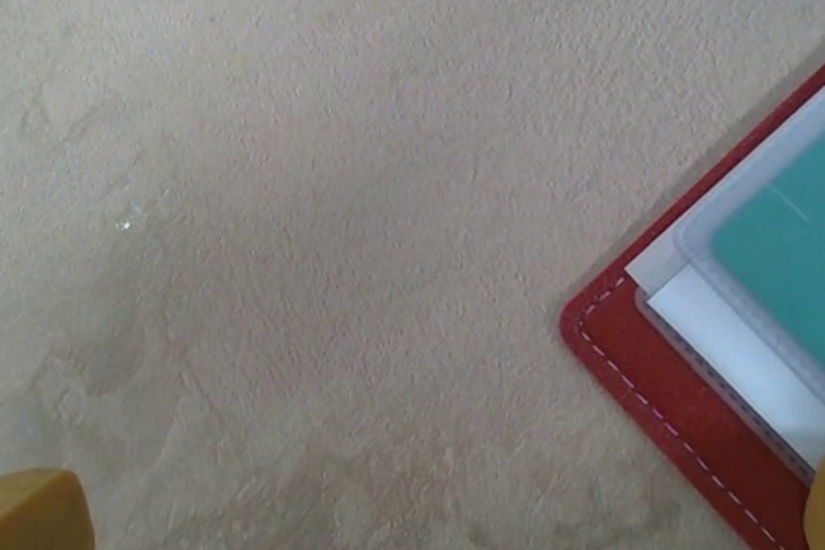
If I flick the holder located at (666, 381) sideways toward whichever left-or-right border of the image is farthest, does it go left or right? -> left
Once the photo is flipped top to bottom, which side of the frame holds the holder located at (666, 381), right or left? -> right
